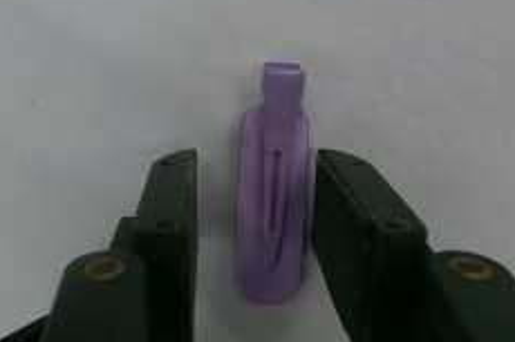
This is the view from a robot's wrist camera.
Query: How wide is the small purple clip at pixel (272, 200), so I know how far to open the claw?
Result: 0.5 inches
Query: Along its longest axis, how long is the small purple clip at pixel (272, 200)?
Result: 2.0 inches
